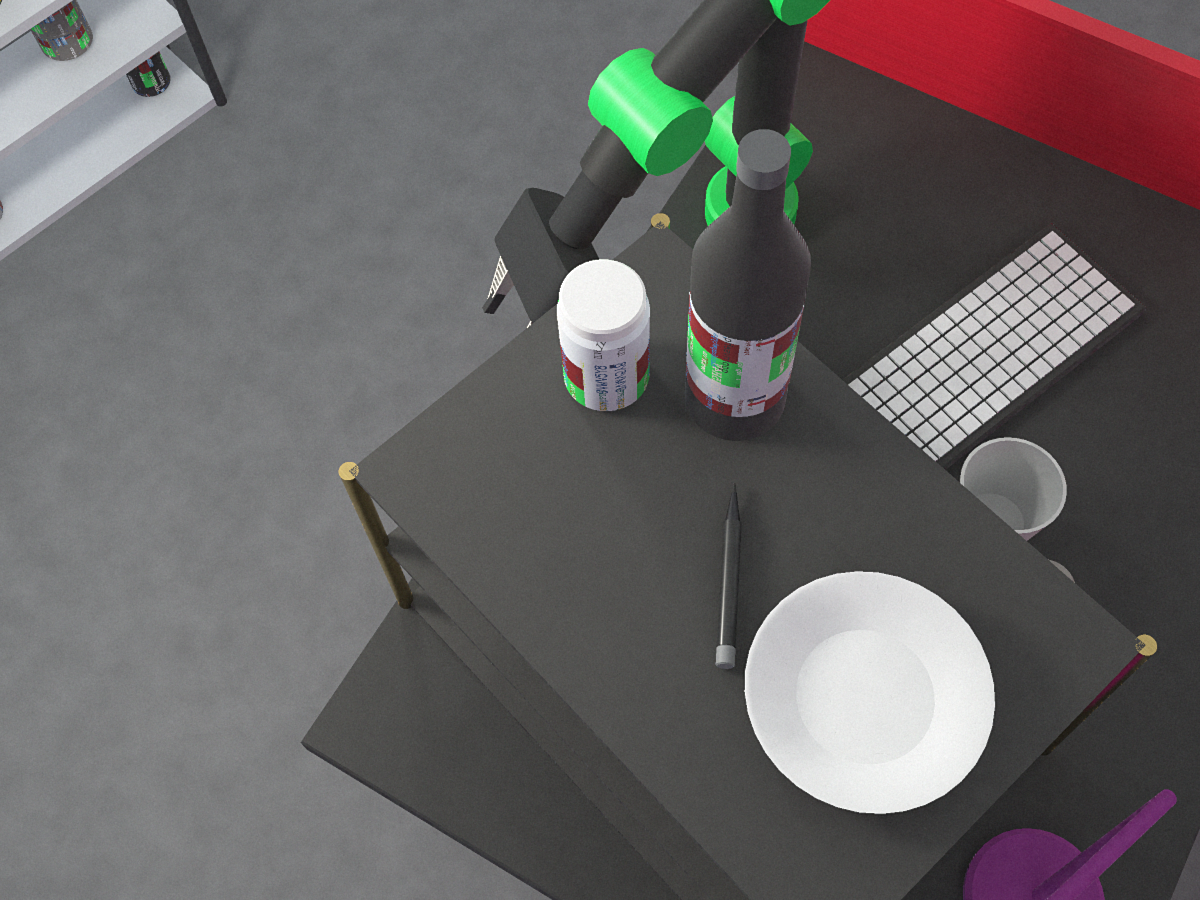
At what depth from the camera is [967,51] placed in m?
1.49

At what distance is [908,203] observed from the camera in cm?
151.5

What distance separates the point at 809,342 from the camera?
57.01 inches

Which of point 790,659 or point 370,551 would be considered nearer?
point 790,659

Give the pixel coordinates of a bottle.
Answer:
[746,299]

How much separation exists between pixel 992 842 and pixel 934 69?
2.608 ft

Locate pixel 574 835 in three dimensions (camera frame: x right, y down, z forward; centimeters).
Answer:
(-2.2, 32.9, 124.9)

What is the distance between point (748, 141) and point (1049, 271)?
72.6cm

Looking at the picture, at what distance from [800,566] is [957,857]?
14.19 inches

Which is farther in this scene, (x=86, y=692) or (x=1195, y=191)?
(x=86, y=692)

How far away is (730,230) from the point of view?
0.89m

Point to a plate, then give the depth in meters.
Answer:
(869, 692), 0.996 meters

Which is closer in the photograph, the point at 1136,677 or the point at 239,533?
the point at 1136,677

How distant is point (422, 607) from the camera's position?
1.33 m

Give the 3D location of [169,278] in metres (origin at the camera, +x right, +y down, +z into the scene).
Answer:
(-0.670, -0.267, 2.276)

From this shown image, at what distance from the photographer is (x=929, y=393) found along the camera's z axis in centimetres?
140.5

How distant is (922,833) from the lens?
0.96 meters

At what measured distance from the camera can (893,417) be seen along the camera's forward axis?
139.1cm

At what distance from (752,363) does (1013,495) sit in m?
0.48
